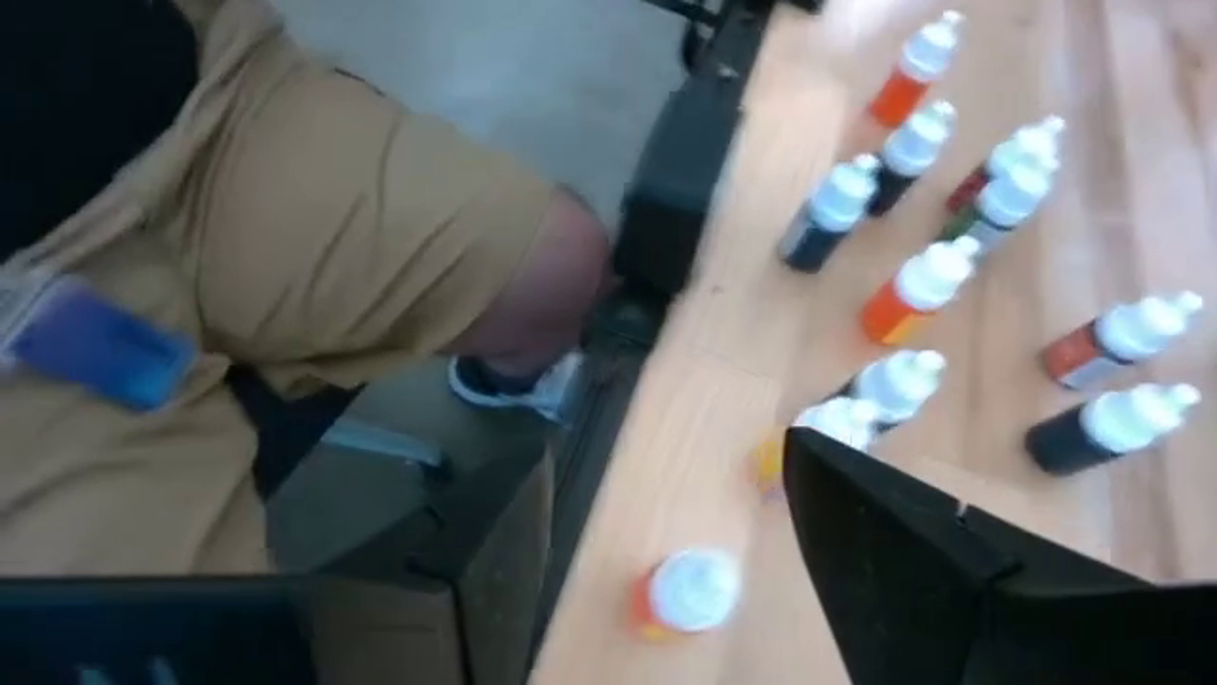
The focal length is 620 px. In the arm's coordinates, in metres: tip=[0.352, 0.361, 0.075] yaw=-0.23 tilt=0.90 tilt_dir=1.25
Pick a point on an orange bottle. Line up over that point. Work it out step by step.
Orange bottle: at (689, 590)
Spot straight below the gripper: (619, 544)
Gap right in the image ≈ 0.010 m
Gap up in the image ≈ -0.018 m
Image right, in the arm's axes = (cos(yaw), sin(yaw)) = (cos(-0.23), sin(-0.23)) = (0.974, -0.228)
Image up, in the arm's axes = (-sin(yaw), cos(yaw)) = (0.228, 0.974)
Move = gap right × image right + gap up × image up = 0.010 × (0.974, -0.228) + (-0.018) × (0.228, 0.974) = (0.006, -0.020) m
Goal = tip + move = (0.352, 0.361) + (0.006, -0.020) = (0.358, 0.341) m
Length of the move = √(0.006² + (-0.020)²) = 0.021 m
Lined up already (within 0.02 m)? 0.021 ≥ 0.02, so no
